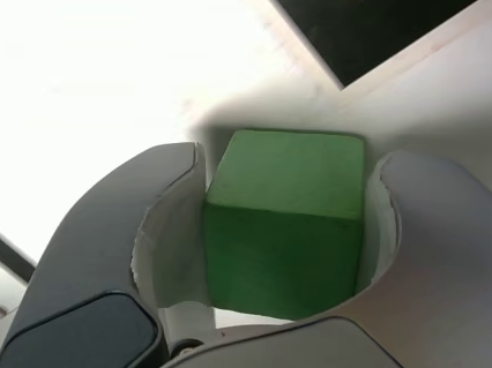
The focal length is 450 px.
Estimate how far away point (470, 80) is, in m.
0.120
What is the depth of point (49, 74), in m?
0.156
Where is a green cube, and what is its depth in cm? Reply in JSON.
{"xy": [283, 218], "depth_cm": 10.9}
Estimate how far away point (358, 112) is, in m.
0.134
